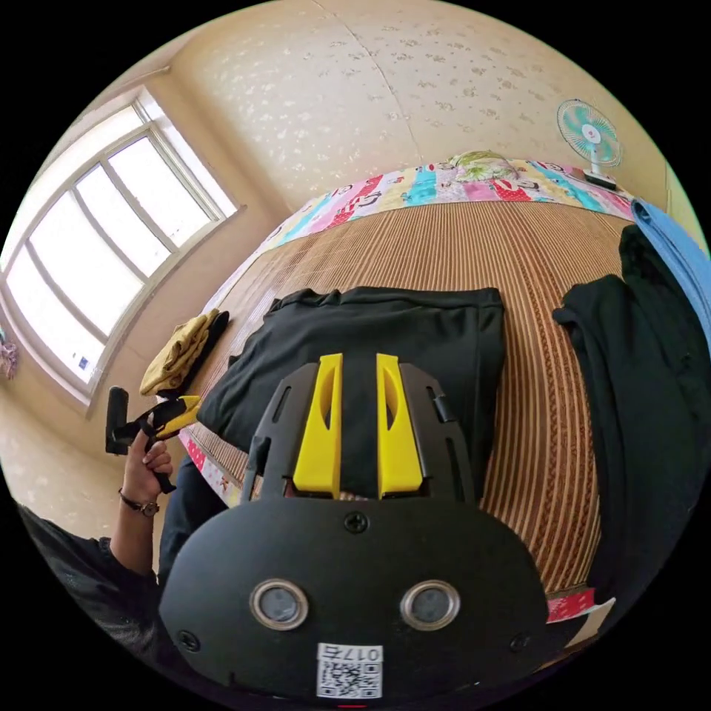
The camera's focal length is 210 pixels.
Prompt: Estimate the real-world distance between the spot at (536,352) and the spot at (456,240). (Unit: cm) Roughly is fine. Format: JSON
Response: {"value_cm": 34}

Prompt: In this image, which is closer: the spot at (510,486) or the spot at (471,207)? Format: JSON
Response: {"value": "spot at (510,486)"}

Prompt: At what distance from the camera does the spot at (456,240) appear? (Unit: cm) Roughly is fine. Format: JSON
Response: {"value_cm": 41}

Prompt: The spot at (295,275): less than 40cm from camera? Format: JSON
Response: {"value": false}

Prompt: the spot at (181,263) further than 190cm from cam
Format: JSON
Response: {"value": false}

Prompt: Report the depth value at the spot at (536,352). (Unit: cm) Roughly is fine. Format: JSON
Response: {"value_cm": 22}

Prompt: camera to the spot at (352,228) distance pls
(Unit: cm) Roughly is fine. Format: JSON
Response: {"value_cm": 67}

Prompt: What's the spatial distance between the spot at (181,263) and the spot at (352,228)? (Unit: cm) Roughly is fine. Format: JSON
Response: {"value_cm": 138}

